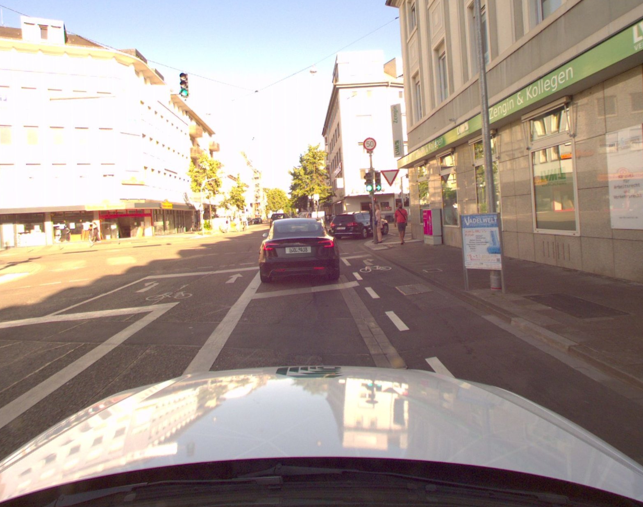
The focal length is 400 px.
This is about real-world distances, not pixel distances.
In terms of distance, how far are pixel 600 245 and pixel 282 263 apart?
5797 millimetres

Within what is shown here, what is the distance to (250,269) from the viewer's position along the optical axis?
11.5 m

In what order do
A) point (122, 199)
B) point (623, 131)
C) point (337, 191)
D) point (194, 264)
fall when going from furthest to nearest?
point (337, 191), point (122, 199), point (194, 264), point (623, 131)

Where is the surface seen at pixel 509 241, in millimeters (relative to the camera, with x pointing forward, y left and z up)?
(10183, -4650, 325)

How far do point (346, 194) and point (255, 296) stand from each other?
129 feet

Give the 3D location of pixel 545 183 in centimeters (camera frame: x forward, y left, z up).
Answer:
(851, -468, 148)

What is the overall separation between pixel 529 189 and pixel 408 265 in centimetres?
319

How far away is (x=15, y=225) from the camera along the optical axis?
30.3 meters

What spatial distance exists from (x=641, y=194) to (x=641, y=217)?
1.12ft

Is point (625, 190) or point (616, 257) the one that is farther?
point (616, 257)

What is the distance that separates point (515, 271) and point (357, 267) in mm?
3901

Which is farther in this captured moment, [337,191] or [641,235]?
[337,191]

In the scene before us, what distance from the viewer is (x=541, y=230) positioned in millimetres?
8783

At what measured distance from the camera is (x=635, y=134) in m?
6.07

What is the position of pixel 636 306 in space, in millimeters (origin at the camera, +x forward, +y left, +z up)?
(5141, -3827, -619)

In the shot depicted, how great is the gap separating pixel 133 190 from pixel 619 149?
35603 millimetres

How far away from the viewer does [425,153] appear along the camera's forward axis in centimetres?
1447

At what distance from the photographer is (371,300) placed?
7.04 metres

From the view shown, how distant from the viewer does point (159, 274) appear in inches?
440

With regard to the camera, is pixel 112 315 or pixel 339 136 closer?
pixel 112 315

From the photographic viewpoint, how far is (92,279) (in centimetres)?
1117

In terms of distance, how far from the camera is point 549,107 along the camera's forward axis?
788cm

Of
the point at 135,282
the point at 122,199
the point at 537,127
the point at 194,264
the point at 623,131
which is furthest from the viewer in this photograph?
the point at 122,199
